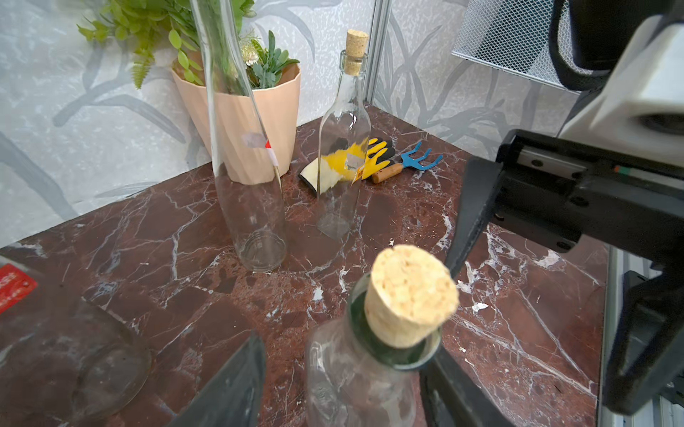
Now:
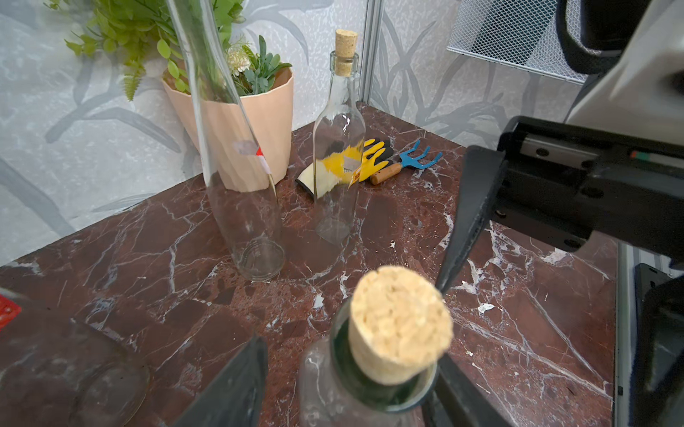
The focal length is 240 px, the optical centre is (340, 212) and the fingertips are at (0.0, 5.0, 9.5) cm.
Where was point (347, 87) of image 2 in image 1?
[354, 85]
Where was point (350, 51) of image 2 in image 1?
[360, 51]
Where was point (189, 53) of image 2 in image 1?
[207, 45]
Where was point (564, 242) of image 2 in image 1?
[556, 244]
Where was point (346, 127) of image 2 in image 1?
[352, 125]
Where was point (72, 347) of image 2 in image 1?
[77, 326]
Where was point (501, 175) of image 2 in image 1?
[499, 183]
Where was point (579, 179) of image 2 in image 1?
[569, 188]
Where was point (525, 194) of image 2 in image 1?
[521, 200]
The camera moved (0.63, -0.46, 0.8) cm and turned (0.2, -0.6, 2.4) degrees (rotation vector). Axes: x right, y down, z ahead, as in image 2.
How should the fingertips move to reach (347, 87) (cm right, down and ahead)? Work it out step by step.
Same point in image 1: (354, 85)
Lens distortion: small
With the camera's turn undone = (354, 85) rotated by (-0.2, 0.6, -2.4) degrees = (351, 85)
Shift in x = 351 − 347 = 4 px, too small to triangulate
Depth ≈ 26.2 cm
Right of the camera ≈ 0.7 cm
Down from the camera ≈ -12.8 cm
From the fingertips = (right, down, depth) − fingertips = (0.7, -12.8, 26.2) − (0.0, 5.0, 9.5) = (0.7, -17.8, 16.7) cm
Would the fingertips close on that exact spot? no
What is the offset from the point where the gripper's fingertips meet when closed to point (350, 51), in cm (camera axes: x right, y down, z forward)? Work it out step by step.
Same point in image 1: (360, 51)
Lens distortion: small
With the camera's turn undone = (360, 51) rotated by (-0.2, 0.6, -2.4) degrees = (356, 51)
Shift in x = 356 − 350 = 6 px, too small to triangulate
Depth ≈ 23.9 cm
Right of the camera ≈ 1.0 cm
Down from the camera ≈ -15.0 cm
From the fingertips = (right, down, depth) − fingertips = (1.0, -15.0, 23.9) − (0.0, 5.0, 9.5) = (1.0, -20.0, 14.4) cm
Would the fingertips close on that exact spot? no
